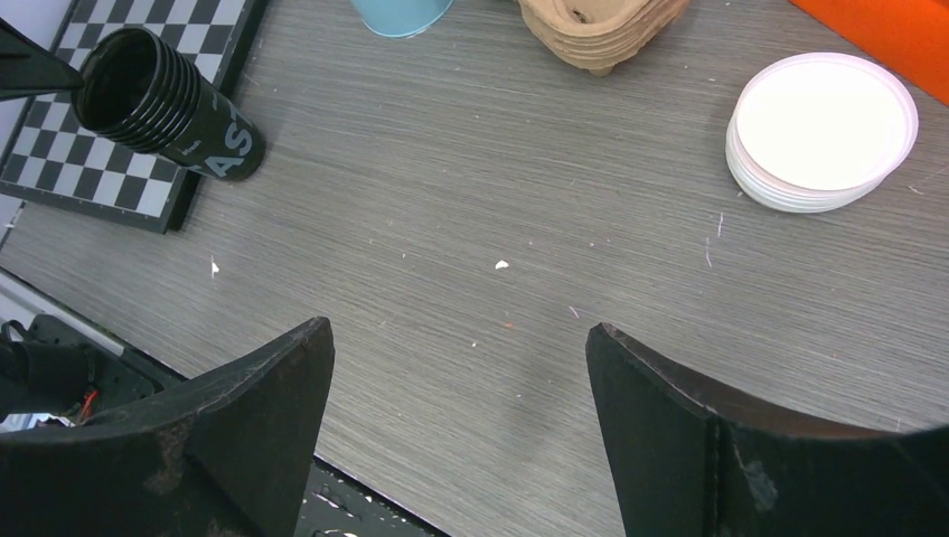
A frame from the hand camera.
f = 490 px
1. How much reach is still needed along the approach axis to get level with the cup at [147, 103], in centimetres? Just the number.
24.3
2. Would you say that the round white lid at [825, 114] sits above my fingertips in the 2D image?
yes
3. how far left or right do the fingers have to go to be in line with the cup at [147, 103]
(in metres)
left: 0.233
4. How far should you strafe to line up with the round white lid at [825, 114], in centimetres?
right: 21.2
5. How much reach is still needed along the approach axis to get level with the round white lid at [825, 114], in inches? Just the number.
6.6
